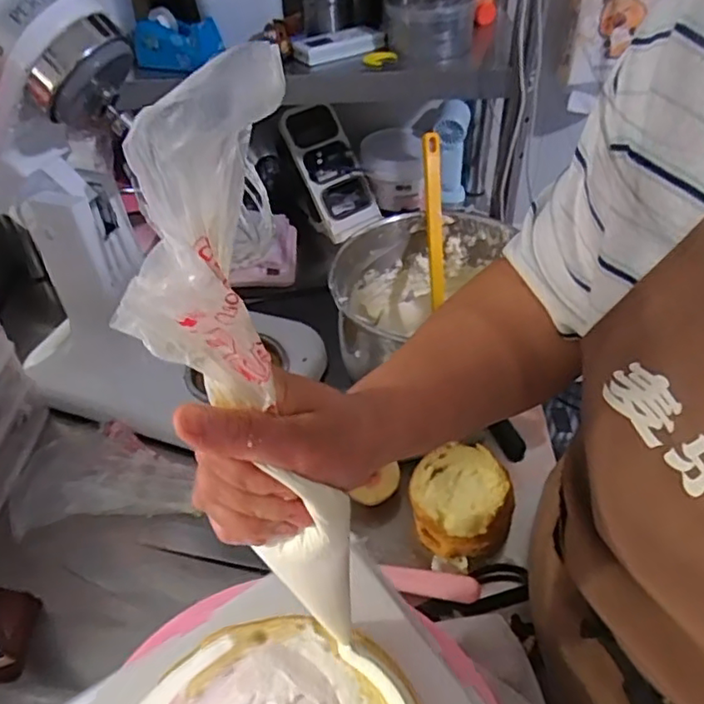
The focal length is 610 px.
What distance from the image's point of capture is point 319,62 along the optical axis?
2.530 feet

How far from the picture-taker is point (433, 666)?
41.4 cm

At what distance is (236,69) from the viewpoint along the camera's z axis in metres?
0.21

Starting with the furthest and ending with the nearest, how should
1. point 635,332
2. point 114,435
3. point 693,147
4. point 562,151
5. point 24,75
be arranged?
point 562,151 > point 114,435 > point 24,75 > point 635,332 > point 693,147

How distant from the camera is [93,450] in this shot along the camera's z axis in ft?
2.32

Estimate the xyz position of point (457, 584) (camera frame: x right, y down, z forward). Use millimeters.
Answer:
(98, 216, 566)

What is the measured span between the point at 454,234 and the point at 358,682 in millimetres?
491

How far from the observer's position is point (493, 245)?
2.268 feet

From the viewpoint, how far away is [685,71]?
0.820 ft

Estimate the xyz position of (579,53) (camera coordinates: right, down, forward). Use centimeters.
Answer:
(34.0, -44.5, 90.8)

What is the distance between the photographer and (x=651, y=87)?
0.27 m

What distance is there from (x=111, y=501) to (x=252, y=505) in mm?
434

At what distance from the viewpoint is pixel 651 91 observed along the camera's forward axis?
0.27m

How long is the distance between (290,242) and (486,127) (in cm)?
38.6

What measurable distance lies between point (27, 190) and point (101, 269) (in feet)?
0.35

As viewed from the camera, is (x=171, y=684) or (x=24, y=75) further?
(x=24, y=75)

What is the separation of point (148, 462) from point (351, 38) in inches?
23.00

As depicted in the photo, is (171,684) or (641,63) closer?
(641,63)

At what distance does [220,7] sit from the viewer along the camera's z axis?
0.76 meters

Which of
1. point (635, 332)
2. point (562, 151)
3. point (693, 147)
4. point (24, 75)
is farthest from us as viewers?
point (562, 151)

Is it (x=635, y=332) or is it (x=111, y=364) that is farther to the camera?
(x=111, y=364)

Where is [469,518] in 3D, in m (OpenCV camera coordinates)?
(0.112, 0.158, 0.580)

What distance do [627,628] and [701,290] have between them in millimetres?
196
